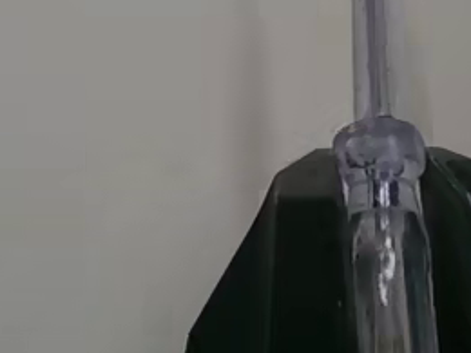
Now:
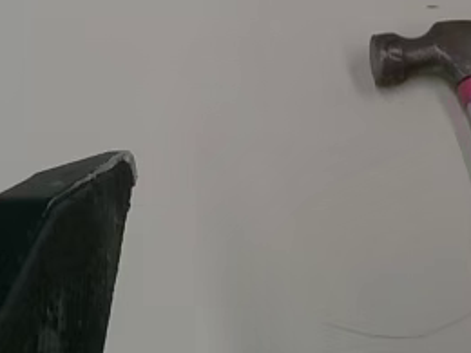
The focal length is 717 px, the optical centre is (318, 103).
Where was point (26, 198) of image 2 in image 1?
on the gripper
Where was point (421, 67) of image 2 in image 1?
out of view
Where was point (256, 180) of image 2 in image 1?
out of view
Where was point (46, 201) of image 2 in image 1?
on the gripper
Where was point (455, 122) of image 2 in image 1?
out of view
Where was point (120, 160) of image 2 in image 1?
on the gripper
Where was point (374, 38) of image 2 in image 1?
out of view
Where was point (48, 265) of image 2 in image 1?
on the gripper
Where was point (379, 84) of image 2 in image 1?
out of view
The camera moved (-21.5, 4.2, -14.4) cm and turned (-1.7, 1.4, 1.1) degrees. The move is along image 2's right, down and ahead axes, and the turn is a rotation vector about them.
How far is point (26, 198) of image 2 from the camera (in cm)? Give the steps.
In image 1: it moves with the camera, so can't triangulate
Depth ≈ 7.7 cm
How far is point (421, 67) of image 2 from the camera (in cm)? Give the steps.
In image 1: out of view, so can't triangulate
Depth ≈ 27.8 cm
